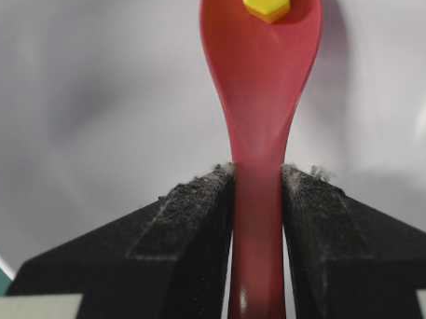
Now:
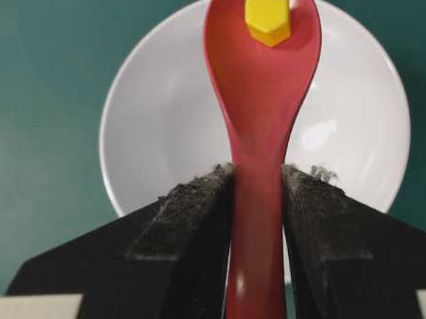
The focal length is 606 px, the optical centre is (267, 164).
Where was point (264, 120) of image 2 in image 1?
moved
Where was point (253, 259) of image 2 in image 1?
moved
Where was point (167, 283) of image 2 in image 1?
on the gripper
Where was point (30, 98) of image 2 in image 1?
out of view
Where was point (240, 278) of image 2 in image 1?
moved
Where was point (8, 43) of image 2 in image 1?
out of view
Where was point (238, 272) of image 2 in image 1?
moved
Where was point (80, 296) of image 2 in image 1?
on the gripper
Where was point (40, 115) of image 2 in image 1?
out of view
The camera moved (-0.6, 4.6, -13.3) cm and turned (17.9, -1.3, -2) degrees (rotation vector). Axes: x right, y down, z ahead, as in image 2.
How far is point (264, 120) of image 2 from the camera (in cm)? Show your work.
Same point in image 1: it moved, so can't triangulate
Depth ~ 16.5 cm
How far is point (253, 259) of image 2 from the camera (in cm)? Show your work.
Same point in image 1: it moved, so can't triangulate
Depth ~ 13.7 cm
